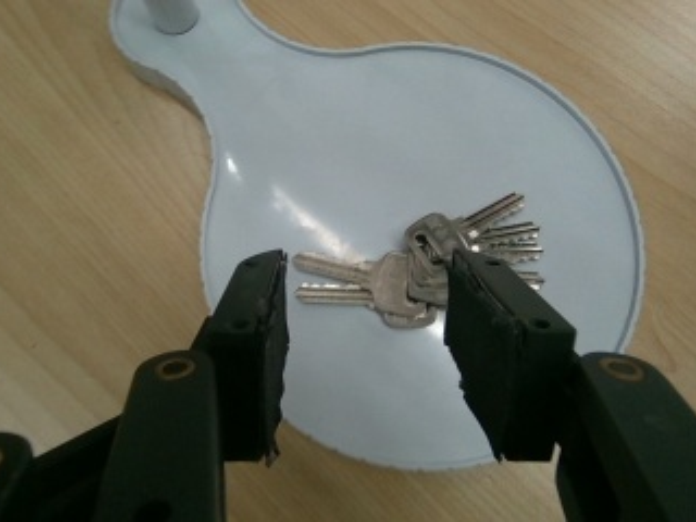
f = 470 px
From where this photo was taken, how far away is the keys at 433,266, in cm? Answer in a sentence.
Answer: It's roughly 17.6 cm from the lens.
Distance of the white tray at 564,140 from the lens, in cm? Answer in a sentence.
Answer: Its depth is about 19.4 cm.
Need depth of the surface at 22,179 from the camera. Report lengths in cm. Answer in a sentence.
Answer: I'd estimate 20.0 cm.
